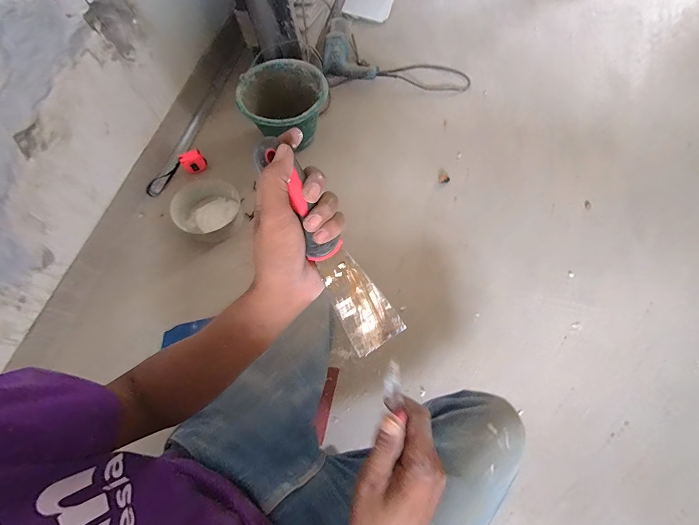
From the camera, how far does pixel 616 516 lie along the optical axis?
663mm

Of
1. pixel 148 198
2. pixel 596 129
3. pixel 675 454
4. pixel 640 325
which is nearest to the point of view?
pixel 675 454

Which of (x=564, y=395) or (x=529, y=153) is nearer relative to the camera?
(x=564, y=395)

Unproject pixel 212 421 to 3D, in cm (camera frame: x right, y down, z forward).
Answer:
(-21.1, 24.5, 48.6)

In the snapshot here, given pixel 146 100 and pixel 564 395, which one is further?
pixel 146 100

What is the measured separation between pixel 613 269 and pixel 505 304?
341mm

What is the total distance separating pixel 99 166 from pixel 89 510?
0.816 metres

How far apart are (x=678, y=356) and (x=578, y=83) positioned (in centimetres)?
100.6

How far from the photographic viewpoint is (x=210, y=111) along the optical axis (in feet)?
3.813

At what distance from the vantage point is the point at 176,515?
13.62 inches

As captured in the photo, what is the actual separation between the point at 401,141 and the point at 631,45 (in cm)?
110.1

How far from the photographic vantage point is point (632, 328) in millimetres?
832

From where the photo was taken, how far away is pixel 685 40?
129.5 cm

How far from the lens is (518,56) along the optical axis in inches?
48.73

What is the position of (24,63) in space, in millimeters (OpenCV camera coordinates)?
(-625, -381, 604)

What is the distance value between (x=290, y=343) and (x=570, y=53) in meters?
1.567

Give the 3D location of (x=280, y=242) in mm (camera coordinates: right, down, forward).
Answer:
(-53, -15, 241)

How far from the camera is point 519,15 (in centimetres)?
135.4

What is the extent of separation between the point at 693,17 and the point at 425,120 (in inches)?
52.31

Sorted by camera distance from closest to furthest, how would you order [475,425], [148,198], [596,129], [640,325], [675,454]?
1. [475,425]
2. [675,454]
3. [640,325]
4. [148,198]
5. [596,129]

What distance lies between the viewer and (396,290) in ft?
2.855

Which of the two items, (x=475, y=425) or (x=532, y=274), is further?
(x=532, y=274)

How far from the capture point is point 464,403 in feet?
1.725
